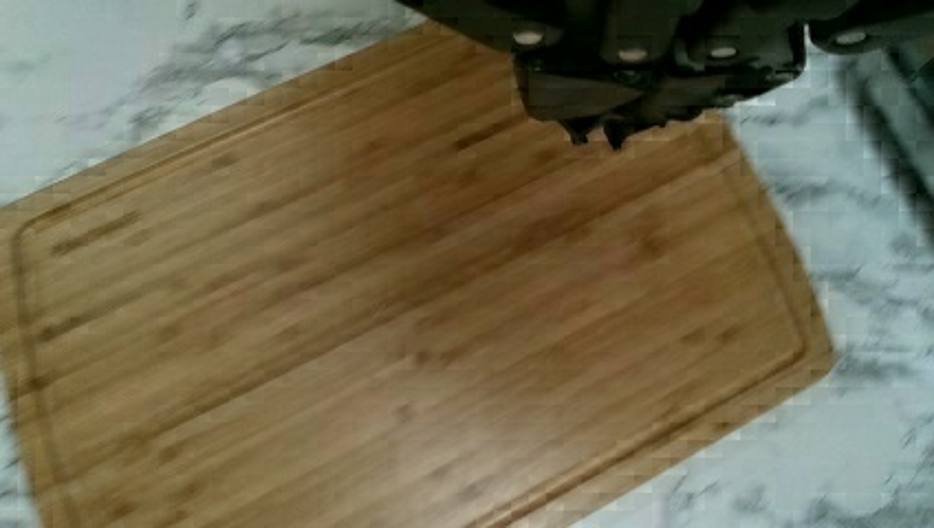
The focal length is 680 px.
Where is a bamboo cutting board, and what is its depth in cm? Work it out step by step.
Pixel: (377, 313)
Edge pixels: (31, 471), (747, 168)
Size in the image = √((747 - 31)² + (471 - 168)²) = 777 px
True size ≈ 42.5 cm
Distance = focal length · true size / size in the image = 680 · 42.5 / 777 = 37.2 cm
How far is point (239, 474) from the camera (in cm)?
35.0
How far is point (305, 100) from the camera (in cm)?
40.9
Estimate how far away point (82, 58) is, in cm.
43.1
